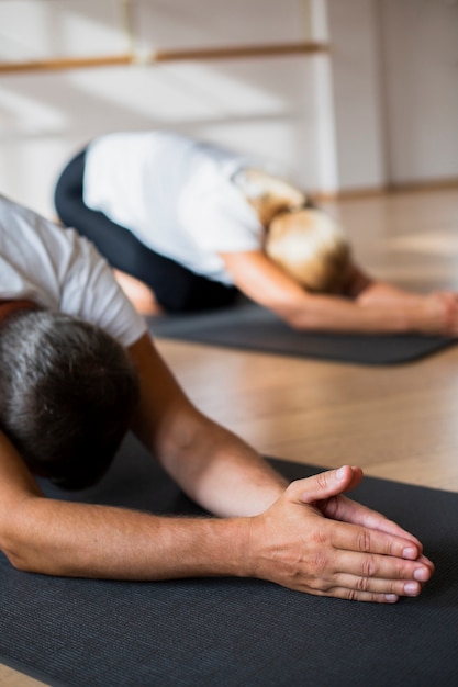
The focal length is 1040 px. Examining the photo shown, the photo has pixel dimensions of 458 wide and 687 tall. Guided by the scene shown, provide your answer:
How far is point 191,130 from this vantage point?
7504 mm

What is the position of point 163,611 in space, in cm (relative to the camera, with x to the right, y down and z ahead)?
(-8, 32, 125)

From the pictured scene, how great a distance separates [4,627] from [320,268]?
173cm

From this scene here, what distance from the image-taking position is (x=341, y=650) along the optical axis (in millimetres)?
1127

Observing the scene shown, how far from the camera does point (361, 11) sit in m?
7.76

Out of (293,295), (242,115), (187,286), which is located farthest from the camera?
(242,115)

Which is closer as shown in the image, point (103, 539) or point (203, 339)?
point (103, 539)

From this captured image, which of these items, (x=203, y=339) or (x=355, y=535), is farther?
(x=203, y=339)

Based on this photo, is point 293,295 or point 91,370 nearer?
point 91,370

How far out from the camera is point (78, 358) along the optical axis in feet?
4.53

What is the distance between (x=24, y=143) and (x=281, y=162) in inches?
78.5

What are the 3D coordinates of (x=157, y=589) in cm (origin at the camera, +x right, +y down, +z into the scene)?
(-9, 31, 131)

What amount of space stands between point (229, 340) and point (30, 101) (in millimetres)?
4436

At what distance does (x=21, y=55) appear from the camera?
268 inches

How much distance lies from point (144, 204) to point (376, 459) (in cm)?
146

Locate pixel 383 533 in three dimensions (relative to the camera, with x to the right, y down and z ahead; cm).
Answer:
(18, 22, 118)

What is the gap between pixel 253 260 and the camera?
2787 millimetres

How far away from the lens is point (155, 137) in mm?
3146

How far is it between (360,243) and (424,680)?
4143mm

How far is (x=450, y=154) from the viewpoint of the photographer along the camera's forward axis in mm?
8445

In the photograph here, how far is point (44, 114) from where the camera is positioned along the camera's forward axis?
7.00 m

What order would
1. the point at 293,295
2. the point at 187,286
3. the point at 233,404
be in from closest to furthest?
the point at 233,404 < the point at 293,295 < the point at 187,286

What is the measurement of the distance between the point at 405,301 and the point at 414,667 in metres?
1.97
